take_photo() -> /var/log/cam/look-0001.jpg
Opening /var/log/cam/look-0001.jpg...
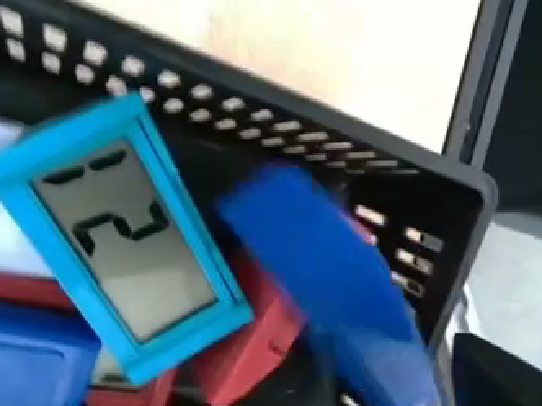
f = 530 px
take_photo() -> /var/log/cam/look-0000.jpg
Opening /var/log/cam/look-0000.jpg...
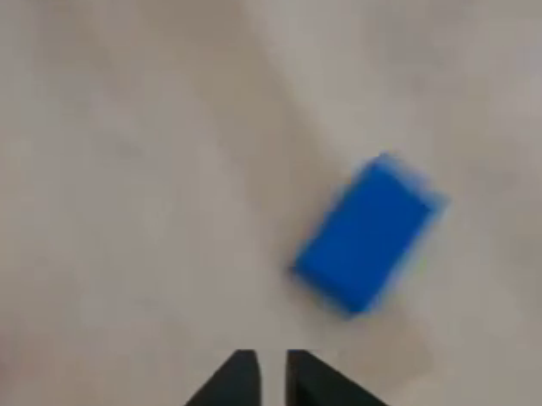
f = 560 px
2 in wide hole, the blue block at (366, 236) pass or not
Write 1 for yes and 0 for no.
1
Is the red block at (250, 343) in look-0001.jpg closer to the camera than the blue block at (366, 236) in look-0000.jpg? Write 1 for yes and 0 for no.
1
